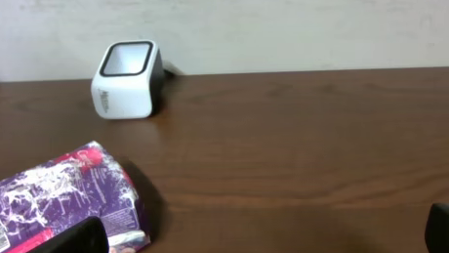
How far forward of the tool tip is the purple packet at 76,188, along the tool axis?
Around 13.7cm forward.
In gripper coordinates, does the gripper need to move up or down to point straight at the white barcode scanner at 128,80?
Move down.
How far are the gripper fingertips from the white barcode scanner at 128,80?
roughly 40.7cm
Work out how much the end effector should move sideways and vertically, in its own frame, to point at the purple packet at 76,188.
It's 14.8cm left and 8.2cm down.
